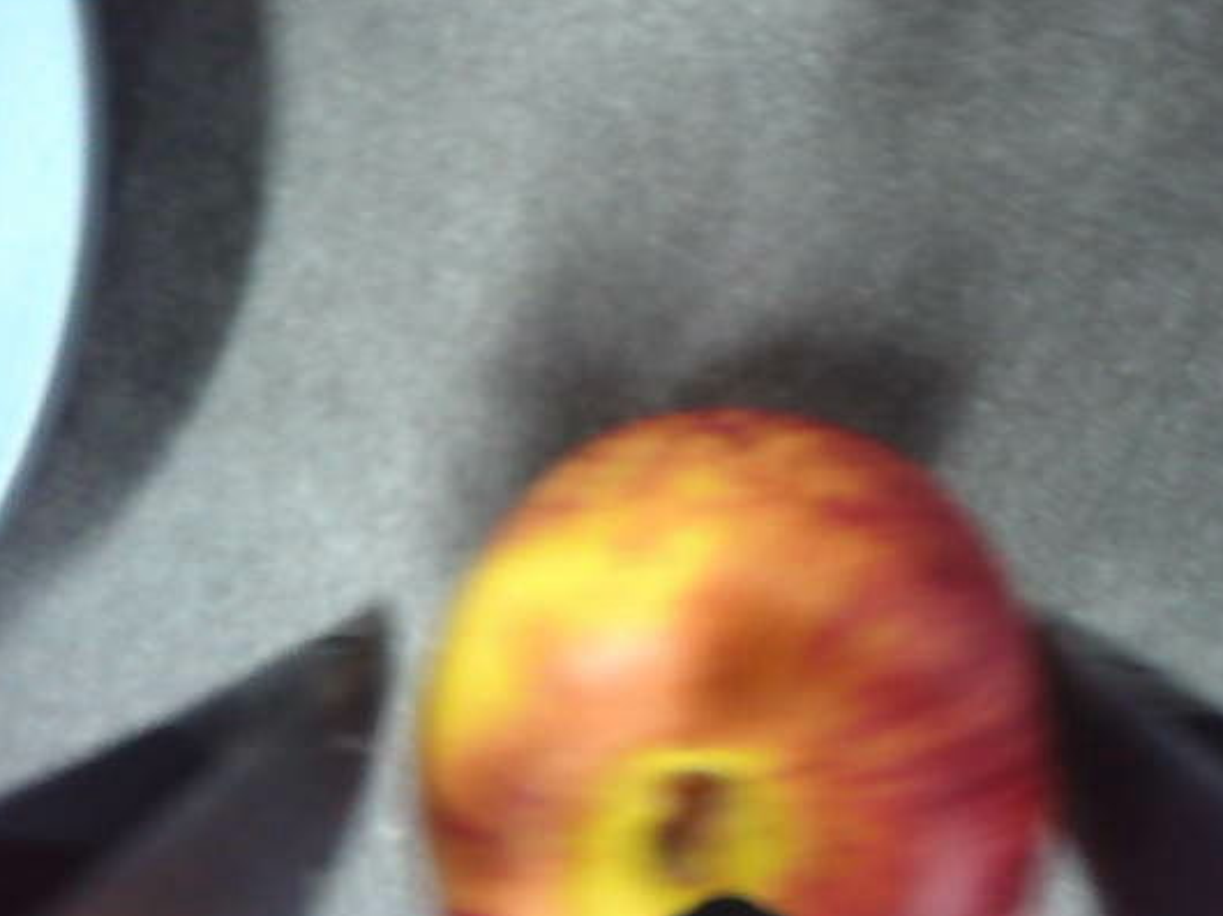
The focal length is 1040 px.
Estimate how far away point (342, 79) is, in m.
0.149
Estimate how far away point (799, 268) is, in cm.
15.3
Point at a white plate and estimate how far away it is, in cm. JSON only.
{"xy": [24, 169], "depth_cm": 13.1}
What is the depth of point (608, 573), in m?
0.098
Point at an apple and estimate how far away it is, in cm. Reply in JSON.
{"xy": [734, 665], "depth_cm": 9.4}
